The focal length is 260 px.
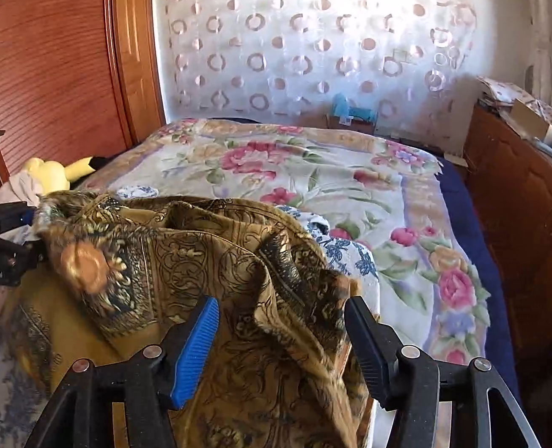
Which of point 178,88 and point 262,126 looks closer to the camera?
point 262,126

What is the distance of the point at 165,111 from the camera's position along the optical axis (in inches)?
80.83

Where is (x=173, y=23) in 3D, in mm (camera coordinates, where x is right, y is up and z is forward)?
(-803, 1584, 1508)

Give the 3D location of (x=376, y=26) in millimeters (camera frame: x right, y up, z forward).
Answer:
(637, 1288, 1253)

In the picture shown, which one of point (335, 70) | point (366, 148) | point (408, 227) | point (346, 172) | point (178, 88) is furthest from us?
point (178, 88)

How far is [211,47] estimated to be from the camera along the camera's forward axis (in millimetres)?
1610

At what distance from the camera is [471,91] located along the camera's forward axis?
127.9cm

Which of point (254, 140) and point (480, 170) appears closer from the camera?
point (254, 140)

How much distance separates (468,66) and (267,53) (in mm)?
1405

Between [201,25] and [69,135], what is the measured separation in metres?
1.370

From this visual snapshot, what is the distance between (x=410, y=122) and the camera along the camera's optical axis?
1584 mm

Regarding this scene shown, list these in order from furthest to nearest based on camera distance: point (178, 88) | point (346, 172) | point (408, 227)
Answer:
point (178, 88) → point (346, 172) → point (408, 227)

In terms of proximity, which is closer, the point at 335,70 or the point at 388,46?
the point at 388,46

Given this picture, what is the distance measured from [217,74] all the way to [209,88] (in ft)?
0.448

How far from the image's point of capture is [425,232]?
669 millimetres

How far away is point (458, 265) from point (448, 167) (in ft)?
2.096

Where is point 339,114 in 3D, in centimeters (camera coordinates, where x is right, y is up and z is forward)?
(41.6, 72.4, 160.2)

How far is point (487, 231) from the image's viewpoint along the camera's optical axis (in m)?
1.148

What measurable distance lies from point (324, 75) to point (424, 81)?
0.694 metres

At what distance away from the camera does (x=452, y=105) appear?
4.596 ft

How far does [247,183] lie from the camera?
2.593 feet

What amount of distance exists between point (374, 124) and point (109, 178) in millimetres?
1531

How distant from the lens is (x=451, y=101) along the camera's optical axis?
138.2 cm
